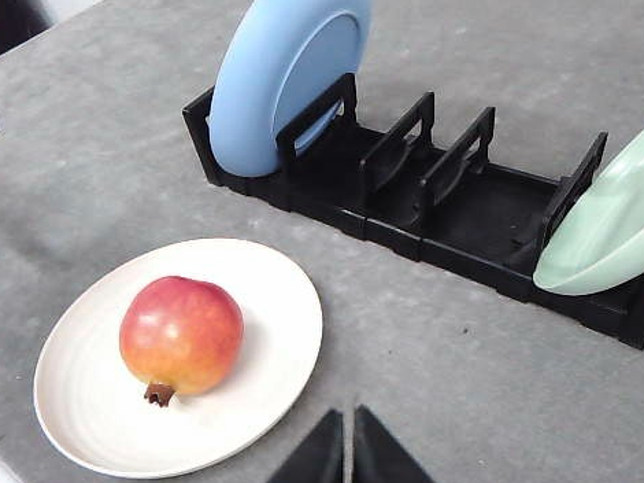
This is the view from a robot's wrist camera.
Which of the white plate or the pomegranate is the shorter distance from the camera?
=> the pomegranate
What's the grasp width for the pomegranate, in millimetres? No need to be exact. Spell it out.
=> seventy-eight millimetres
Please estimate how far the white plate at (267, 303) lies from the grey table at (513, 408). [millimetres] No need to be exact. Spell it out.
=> one hundred ninety-three millimetres
